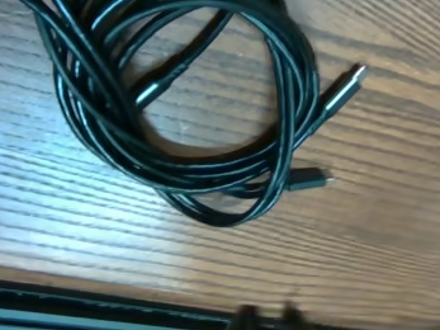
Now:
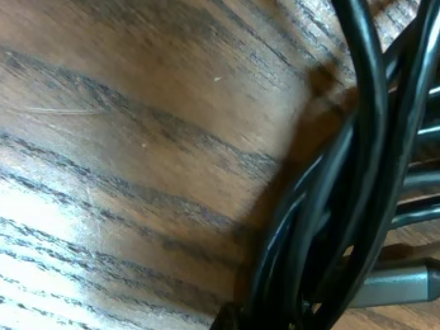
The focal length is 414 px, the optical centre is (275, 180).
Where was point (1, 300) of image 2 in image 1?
out of view
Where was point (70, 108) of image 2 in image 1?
out of view
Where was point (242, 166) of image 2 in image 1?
out of view
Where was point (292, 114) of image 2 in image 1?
out of view
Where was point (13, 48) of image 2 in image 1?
out of view
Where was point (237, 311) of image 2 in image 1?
on the gripper
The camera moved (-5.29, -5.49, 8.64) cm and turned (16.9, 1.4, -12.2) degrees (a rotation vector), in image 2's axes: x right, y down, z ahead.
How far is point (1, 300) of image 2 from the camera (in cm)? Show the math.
Same point in image 1: out of view, so can't triangulate
Estimated depth ≈ 8.8 cm
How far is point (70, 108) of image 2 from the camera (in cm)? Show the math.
Same point in image 1: out of view, so can't triangulate
Estimated depth ≈ 7.8 cm
